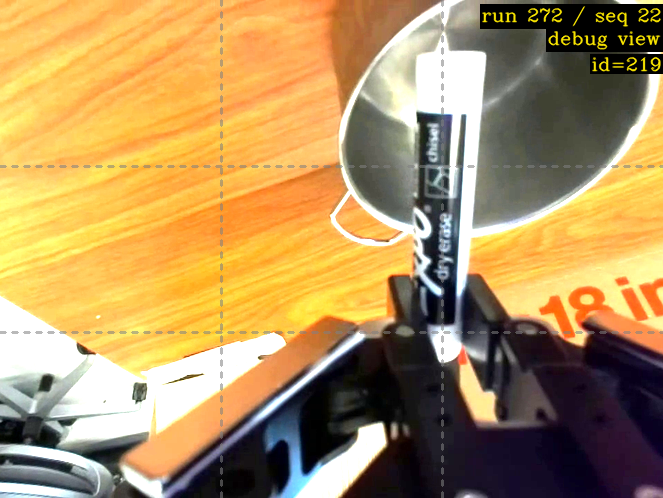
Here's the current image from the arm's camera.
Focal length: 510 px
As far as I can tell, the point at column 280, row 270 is 30.6 cm from the camera.
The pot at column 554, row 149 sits 17.9 cm from the camera.
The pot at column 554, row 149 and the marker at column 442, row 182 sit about 6.4 cm from each other.
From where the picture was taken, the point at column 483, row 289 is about 15.5 cm away.
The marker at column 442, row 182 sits 14.1 cm from the camera.
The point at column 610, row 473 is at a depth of 7.3 cm.
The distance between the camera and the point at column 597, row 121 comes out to 16.3 cm.
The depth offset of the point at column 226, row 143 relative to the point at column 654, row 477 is 15.8 cm.
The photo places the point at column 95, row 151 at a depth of 23.0 cm.
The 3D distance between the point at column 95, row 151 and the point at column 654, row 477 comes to 23.2 cm.
